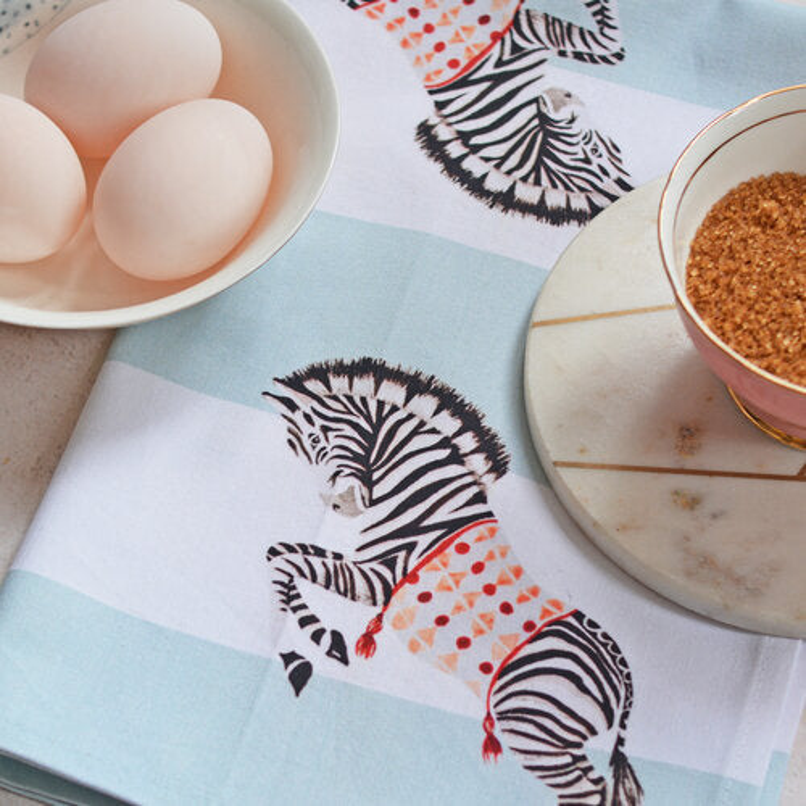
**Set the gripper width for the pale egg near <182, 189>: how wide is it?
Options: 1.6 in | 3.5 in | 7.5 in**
1.6 in

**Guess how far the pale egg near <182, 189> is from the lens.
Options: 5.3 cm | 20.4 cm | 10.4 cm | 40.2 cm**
40.2 cm

